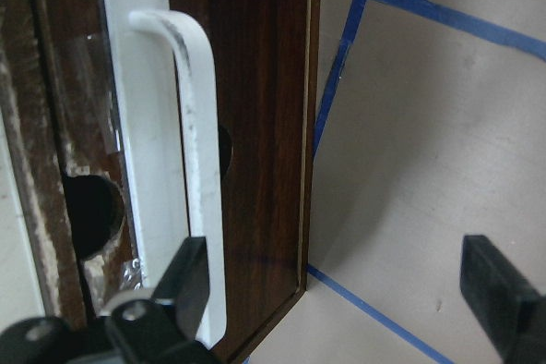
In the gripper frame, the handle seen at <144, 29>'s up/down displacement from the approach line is 7.8cm up.
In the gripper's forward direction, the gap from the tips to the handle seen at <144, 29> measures 2.1cm.
